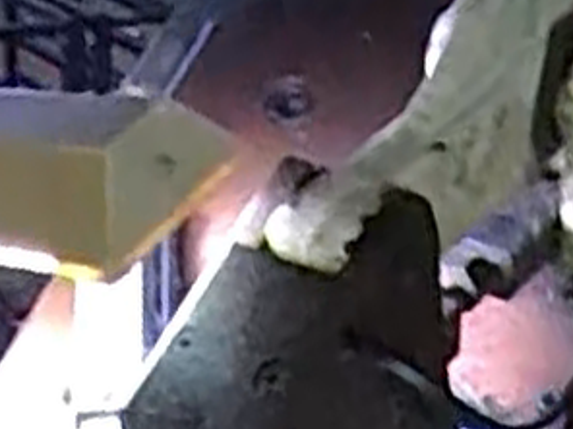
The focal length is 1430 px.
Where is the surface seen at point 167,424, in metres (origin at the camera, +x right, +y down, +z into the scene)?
(-0.031, 0.054, 0.371)

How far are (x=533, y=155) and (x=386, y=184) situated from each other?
97mm

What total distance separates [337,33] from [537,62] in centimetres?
21.1

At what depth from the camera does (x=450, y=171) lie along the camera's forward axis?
43.5 cm

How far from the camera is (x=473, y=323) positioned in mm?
524

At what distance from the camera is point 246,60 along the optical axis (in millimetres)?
674

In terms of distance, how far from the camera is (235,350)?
38.3 cm

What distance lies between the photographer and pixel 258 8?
0.678 meters

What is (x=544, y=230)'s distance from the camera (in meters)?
0.510

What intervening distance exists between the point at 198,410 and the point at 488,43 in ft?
0.504

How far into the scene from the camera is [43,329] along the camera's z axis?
2.052 ft

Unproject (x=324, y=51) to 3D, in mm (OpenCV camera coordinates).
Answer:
(18, -76, 674)

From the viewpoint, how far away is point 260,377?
373mm

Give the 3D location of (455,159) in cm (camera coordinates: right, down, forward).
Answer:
(5.2, -1.7, 43.8)

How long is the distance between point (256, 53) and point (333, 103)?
4.3 centimetres

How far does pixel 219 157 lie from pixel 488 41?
0.331 ft

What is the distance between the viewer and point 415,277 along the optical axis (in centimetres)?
40.6

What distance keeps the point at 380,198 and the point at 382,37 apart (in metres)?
0.281
